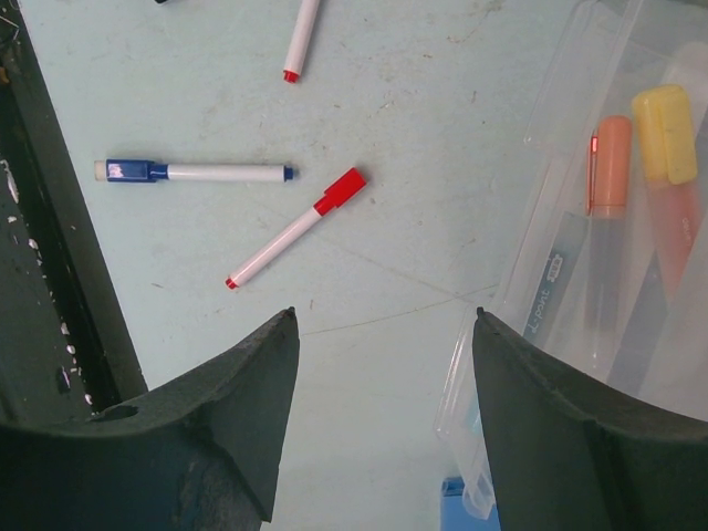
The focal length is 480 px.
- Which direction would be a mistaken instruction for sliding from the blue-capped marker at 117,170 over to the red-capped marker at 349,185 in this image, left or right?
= left
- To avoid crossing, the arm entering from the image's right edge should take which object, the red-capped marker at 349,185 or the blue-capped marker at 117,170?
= the red-capped marker
